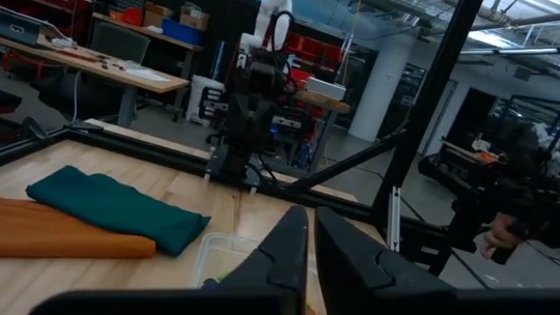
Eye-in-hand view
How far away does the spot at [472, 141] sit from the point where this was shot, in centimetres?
499.2 cm

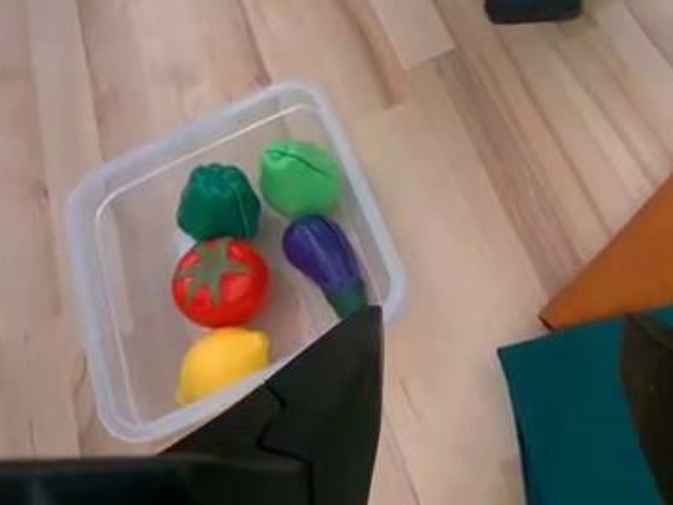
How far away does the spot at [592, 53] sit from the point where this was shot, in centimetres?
39.5 cm

